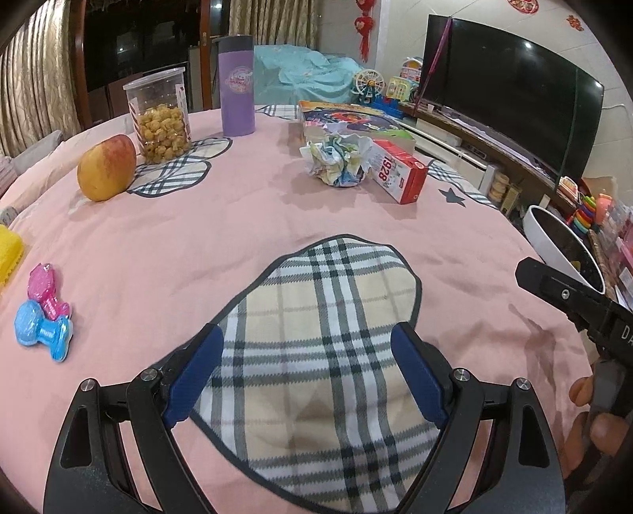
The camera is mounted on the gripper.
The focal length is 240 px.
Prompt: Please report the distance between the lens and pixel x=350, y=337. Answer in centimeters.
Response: 14.3

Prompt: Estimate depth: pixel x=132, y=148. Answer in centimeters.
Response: 24.0

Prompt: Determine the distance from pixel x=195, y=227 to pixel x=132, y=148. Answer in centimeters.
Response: 18.1

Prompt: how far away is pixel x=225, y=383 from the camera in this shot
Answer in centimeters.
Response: 11.6

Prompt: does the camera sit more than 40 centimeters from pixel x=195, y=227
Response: no

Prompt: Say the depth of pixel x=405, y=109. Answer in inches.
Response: 50.1

